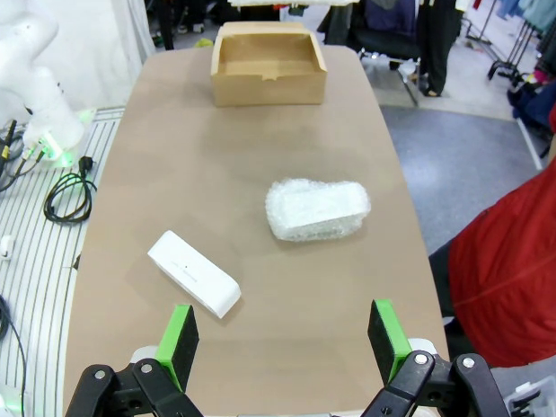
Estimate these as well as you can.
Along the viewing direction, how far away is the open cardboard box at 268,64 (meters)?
0.797 meters

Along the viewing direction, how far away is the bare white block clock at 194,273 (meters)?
0.414 meters

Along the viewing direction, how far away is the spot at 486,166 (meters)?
1.874 meters

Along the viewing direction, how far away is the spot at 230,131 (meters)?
0.658 meters

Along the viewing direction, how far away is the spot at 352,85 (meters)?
0.765 meters

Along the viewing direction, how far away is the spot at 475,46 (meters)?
2.867 meters

